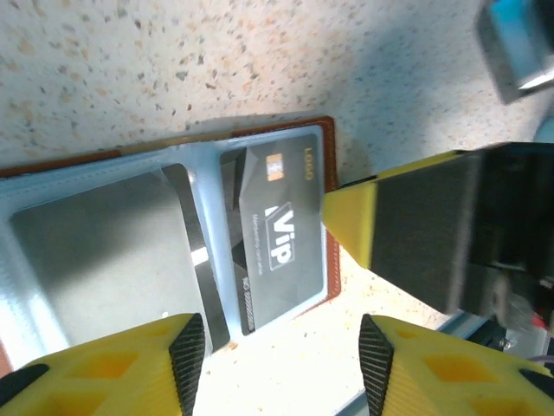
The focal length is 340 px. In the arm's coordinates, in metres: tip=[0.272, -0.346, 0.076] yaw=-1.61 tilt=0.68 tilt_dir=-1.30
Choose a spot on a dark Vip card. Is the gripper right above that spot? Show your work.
Dark Vip card: pixel (277, 235)
Spot straight below the gripper: (200, 263)
Gap right in the image ≈ 0.039 m
Gap up in the image ≈ 0.004 m
Image right, in the arm's axes = (cos(yaw), sin(yaw)) = (cos(-1.61), sin(-1.61)) = (-0.039, -0.999)
Image up, in the arm's axes = (-sin(yaw), cos(yaw)) = (0.999, -0.039)
Move = gap right * image right + gap up * image up = 0.039 * (-0.039, -0.999) + 0.004 * (0.999, -0.039) = (0.002, -0.039) m
Goal = tip + move = (0.272, -0.346) + (0.002, -0.039) = (0.274, -0.385) m
Distance to move = sqrt(0.002^2 + (-0.039)^2) = 0.039 m
Lined up (within 0.02 m)? 0.039 >= 0.02, so no
